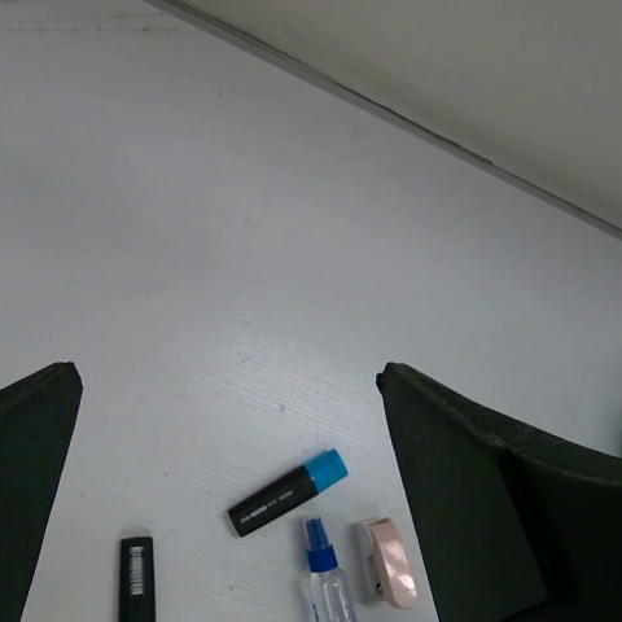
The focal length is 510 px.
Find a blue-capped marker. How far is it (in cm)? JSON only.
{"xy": [307, 480], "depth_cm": 41.6}
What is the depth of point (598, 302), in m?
0.561
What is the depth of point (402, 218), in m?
0.523
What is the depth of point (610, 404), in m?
0.531
